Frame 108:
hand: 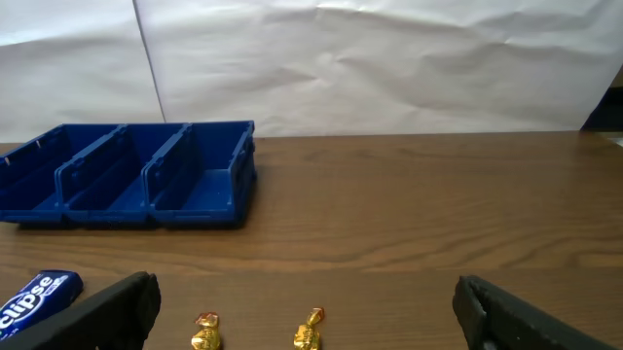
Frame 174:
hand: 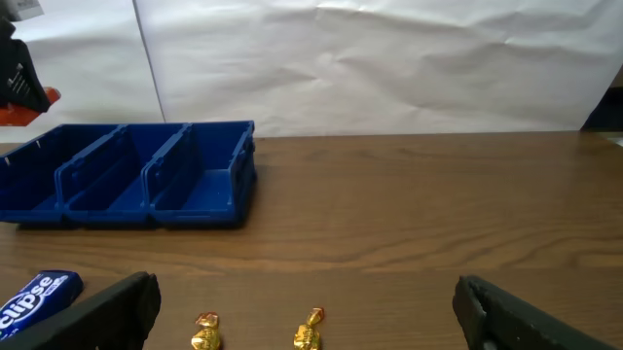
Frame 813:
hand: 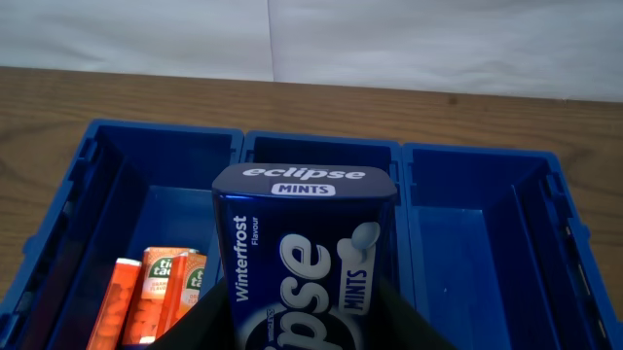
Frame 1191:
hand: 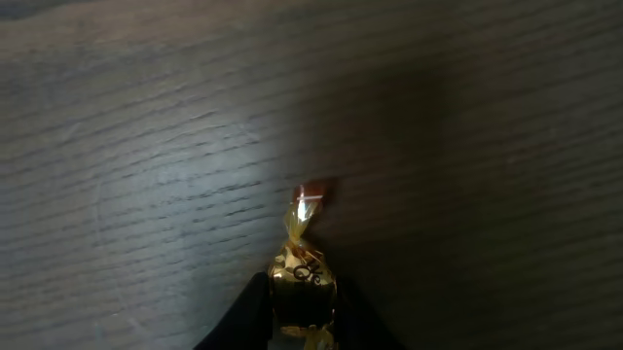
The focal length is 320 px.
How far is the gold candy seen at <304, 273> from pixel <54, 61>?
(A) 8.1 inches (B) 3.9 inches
B
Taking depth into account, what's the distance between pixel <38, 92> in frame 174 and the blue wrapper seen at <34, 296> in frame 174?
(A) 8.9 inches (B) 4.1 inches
A
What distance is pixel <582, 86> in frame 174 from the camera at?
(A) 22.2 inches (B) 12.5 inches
A
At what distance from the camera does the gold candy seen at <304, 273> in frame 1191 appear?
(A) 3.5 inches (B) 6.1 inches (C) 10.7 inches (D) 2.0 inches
A
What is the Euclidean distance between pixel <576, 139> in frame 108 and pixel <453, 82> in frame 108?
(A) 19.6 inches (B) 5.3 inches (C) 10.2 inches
C
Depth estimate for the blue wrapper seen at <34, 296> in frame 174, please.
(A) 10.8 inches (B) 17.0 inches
A
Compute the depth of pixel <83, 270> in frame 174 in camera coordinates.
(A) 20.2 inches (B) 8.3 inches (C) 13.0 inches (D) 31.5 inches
C
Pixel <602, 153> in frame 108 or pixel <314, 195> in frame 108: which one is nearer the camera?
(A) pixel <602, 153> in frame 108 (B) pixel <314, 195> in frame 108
B
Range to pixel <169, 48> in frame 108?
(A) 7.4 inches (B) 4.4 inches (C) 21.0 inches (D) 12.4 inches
C
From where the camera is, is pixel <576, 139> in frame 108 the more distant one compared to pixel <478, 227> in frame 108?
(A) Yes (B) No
A
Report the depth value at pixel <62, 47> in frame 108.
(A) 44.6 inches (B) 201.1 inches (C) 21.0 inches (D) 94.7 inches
C
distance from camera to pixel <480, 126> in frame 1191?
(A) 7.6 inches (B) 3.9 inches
B
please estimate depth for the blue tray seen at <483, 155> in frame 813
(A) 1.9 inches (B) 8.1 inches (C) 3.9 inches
B
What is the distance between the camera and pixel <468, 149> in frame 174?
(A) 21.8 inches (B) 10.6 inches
A
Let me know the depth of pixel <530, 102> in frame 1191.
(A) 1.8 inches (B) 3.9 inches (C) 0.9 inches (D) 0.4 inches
B
